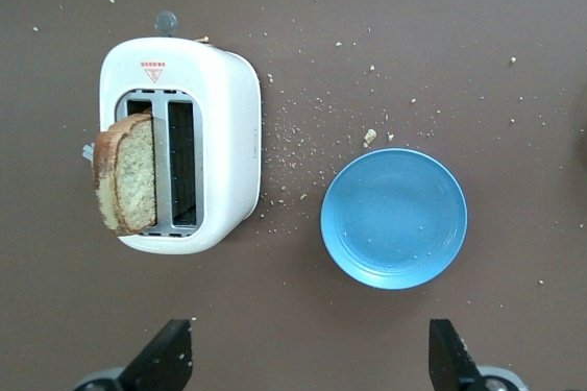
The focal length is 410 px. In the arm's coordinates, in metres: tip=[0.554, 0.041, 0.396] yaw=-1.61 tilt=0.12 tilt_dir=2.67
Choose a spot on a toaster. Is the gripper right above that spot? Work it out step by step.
Toaster: pixel (198, 88)
Spot straight below the gripper: (344, 163)
Error right in the picture ≈ -0.133 m
Error up in the picture ≈ 0.104 m
Picture right, in the arm's axes = (cos(yaw), sin(yaw)) = (cos(-1.61), sin(-1.61)) = (-0.039, -0.999)
Picture up, in the arm's axes = (-sin(yaw), cos(yaw)) = (0.999, -0.039)
Move = error right × picture right + error up × picture up = -0.133 × (-0.039, -0.999) + 0.104 × (0.999, -0.039) = (0.109, 0.129) m
New position = tip + move = (0.554, 0.041) + (0.109, 0.129) = (0.663, 0.170) m
Length of the move = √(0.109² + 0.129²) = 0.169 m
Lined up (within 0.02 m)? 0.169 ≥ 0.02, so no
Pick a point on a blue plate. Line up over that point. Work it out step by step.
Blue plate: pixel (394, 213)
Spot straight below the gripper: (344, 163)
Error right in the picture ≈ 0.070 m
Error up in the picture ≈ -0.070 m
Picture right, in the arm's axes = (cos(yaw), sin(yaw)) = (cos(-1.61), sin(-1.61)) = (-0.039, -0.999)
Picture up, in the arm's axes = (-sin(yaw), cos(yaw)) = (0.999, -0.039)
Move = error right × picture right + error up × picture up = 0.070 × (-0.039, -0.999) + (-0.070) × (0.999, -0.039) = (-0.073, -0.067) m
New position = tip + move = (0.554, 0.041) + (-0.073, -0.067) = (0.481, -0.026) m
Length of the move = √((-0.073)² + (-0.067)²) = 0.099 m
Already lined up (within 0.02 m)? 0.099 ≥ 0.02, so no
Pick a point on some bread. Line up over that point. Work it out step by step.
Bread: pixel (123, 161)
Spot straight below the gripper: (344, 163)
Error right in the picture ≈ -0.186 m
Error up in the picture ≈ 0.042 m
Picture right, in the arm's axes = (cos(yaw), sin(yaw)) = (cos(-1.61), sin(-1.61)) = (-0.039, -0.999)
Picture up, in the arm's axes = (-sin(yaw), cos(yaw)) = (0.999, -0.039)
Move = error right × picture right + error up × picture up = -0.186 × (-0.039, -0.999) + 0.042 × (0.999, -0.039) = (0.049, 0.184) m
New position = tip + move = (0.554, 0.041) + (0.049, 0.184) = (0.603, 0.225) m
Length of the move = √(0.049² + 0.184²) = 0.190 m
Already lined up (within 0.02 m)? 0.190 ≥ 0.02, so no
